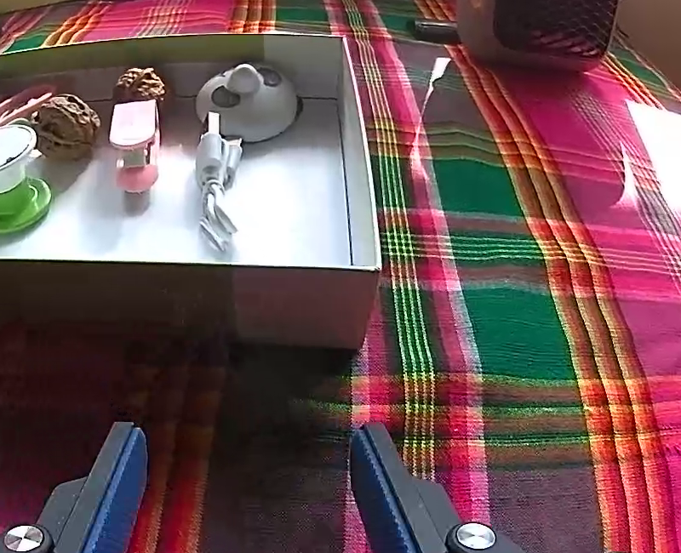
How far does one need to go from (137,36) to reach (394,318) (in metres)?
0.265

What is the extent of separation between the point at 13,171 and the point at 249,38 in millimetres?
123

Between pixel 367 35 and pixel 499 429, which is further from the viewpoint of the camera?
pixel 367 35

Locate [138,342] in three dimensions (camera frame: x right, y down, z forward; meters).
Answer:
(-0.061, 0.020, 0.150)

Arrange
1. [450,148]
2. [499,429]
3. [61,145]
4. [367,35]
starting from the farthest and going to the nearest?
[367,35] > [450,148] > [61,145] > [499,429]

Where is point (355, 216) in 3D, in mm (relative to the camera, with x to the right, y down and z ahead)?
(5, -21, 180)

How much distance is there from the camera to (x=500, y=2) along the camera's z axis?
0.272 metres

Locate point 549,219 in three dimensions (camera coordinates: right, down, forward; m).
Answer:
(0.091, -0.025, 0.212)

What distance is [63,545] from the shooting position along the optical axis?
66mm

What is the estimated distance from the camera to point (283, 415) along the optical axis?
14.1 centimetres

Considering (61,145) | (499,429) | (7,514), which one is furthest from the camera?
(61,145)

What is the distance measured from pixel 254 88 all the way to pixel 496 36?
0.549 feet

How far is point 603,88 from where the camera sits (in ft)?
1.059

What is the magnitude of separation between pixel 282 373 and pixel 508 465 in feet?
0.235

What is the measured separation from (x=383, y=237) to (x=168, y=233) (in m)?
0.079

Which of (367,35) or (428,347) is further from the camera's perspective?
(367,35)

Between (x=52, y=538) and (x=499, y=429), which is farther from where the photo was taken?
(x=499, y=429)

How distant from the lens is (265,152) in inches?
8.52

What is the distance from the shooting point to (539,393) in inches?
6.08

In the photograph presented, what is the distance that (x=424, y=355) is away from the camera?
0.520 feet

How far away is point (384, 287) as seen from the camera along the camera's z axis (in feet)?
0.577

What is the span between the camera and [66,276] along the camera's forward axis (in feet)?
0.415

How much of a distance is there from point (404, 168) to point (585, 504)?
0.151 meters
